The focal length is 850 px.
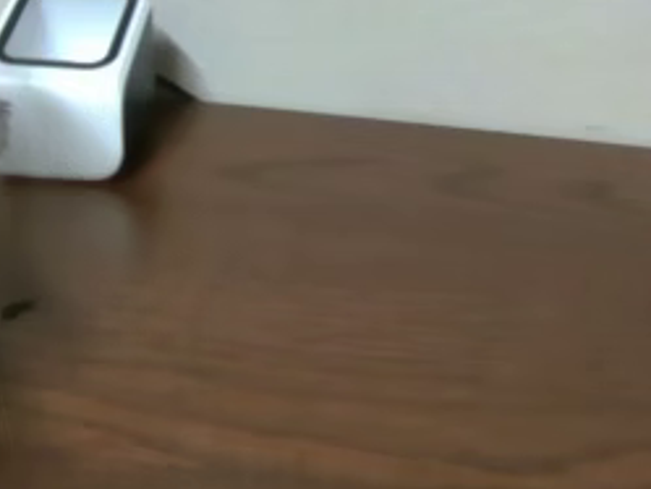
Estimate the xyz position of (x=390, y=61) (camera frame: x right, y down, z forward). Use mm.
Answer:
(47, -127, 590)

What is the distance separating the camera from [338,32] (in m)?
0.586

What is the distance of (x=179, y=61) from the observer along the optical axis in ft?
2.025

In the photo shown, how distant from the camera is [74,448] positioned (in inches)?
13.08

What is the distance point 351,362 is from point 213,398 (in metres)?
0.063

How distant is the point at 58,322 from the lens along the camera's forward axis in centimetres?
40.0

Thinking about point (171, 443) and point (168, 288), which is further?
point (168, 288)

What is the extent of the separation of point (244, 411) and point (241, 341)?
0.047 metres

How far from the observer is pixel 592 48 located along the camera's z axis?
1.839ft

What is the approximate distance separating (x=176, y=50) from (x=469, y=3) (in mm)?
209

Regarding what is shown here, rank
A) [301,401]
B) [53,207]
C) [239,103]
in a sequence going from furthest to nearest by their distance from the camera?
[239,103] → [53,207] → [301,401]

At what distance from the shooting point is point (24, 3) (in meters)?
0.536

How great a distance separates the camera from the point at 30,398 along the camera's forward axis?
0.357m

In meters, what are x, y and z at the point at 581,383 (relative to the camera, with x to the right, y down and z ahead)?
(0.115, 0.062, 0.370)

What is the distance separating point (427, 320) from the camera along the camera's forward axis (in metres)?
0.408

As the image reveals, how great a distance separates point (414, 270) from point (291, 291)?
0.067 meters

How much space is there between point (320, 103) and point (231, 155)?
94mm

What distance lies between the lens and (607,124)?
0.586 meters

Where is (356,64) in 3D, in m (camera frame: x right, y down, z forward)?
(0.024, -0.126, 0.595)

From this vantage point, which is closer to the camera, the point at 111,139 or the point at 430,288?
the point at 430,288

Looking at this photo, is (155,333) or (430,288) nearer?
(155,333)

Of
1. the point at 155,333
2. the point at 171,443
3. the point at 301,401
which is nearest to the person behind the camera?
the point at 171,443

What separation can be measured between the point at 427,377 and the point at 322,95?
0.294 metres
